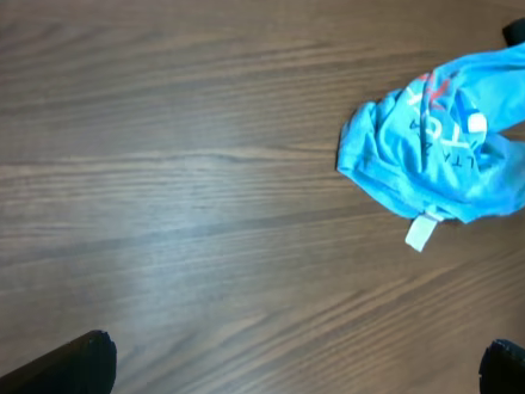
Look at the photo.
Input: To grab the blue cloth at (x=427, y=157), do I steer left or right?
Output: Right
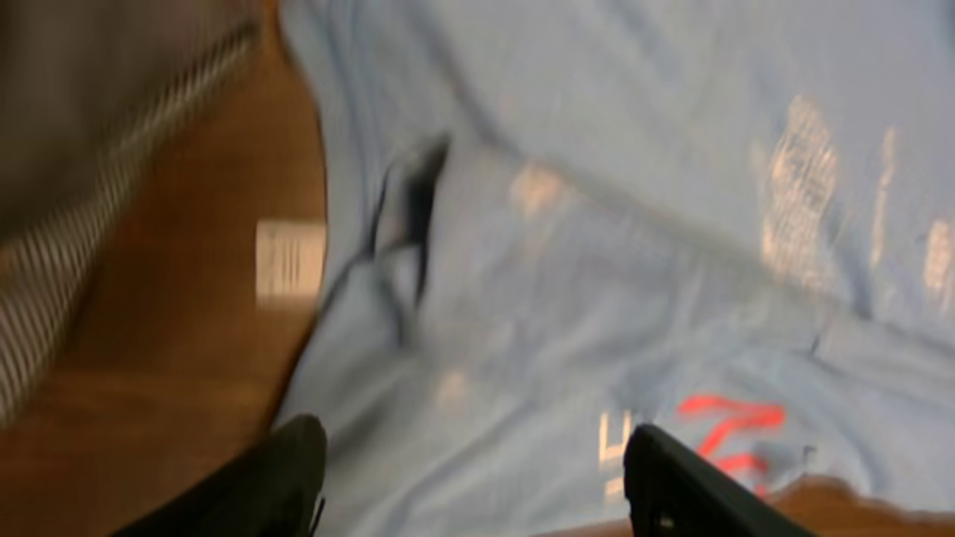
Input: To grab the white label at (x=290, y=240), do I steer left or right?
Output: Left
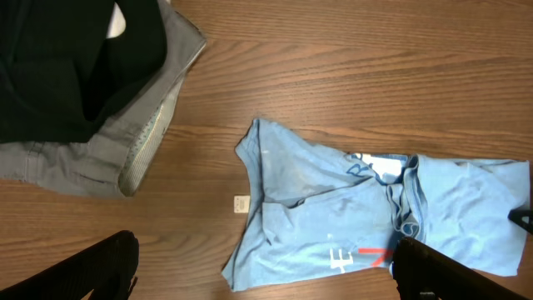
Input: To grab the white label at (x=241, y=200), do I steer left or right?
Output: Left
